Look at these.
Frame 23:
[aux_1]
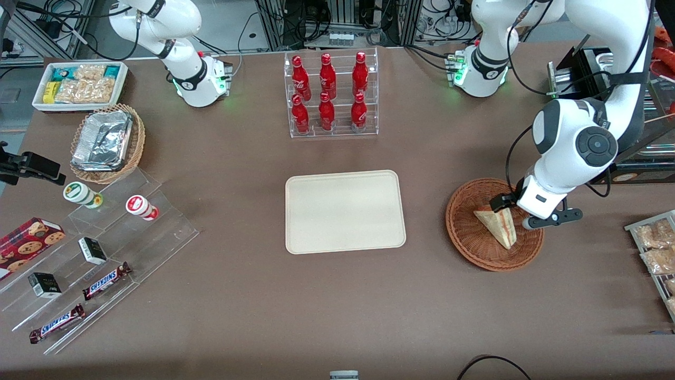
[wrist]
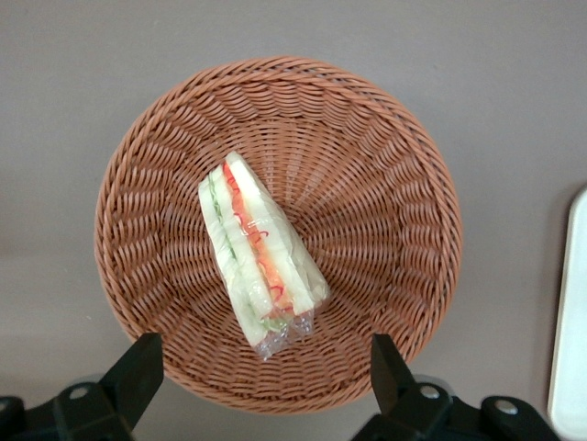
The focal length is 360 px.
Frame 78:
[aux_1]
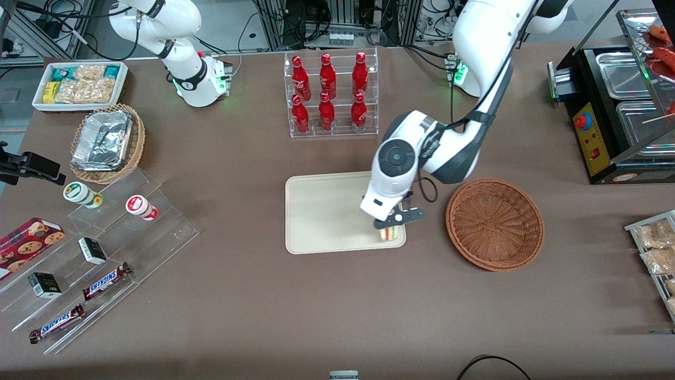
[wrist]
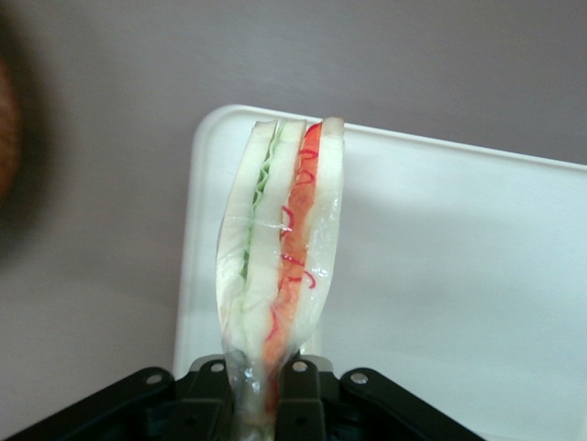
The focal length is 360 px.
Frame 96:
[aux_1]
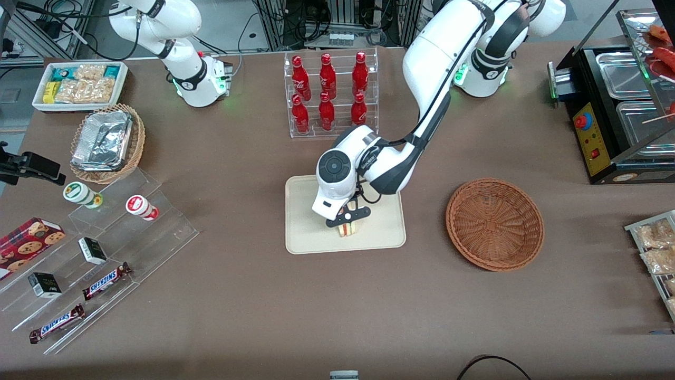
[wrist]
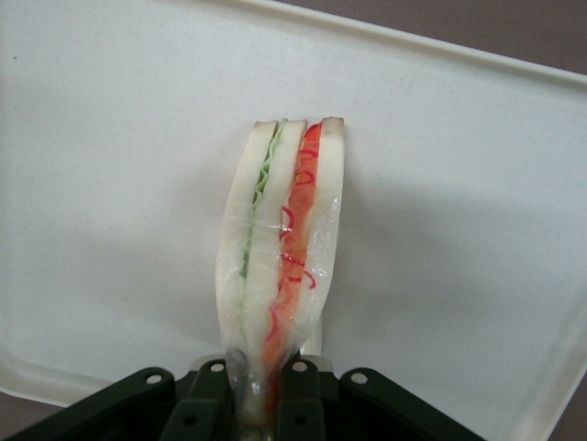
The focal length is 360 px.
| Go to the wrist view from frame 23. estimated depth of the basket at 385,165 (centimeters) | 30.2 |
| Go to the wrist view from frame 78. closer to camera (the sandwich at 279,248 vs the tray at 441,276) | sandwich |
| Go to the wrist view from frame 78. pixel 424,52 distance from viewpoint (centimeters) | 25.0 |
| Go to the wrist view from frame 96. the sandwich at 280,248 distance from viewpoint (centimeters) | 13.1 |
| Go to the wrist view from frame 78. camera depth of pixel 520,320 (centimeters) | 29.4 |
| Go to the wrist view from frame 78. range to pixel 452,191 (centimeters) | 27.2 |
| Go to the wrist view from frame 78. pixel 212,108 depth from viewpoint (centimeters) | 26.9 |
